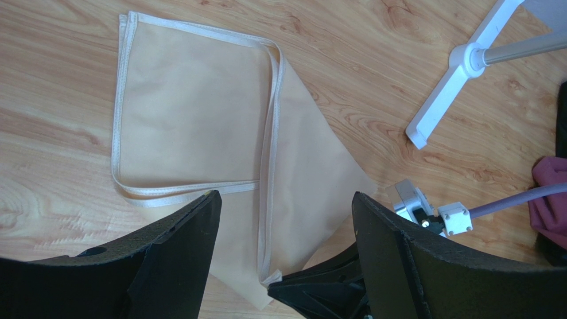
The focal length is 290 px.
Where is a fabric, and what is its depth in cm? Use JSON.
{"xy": [223, 130], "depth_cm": 33.5}
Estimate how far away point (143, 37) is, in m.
0.299
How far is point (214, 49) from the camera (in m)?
0.328
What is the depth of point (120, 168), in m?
0.296
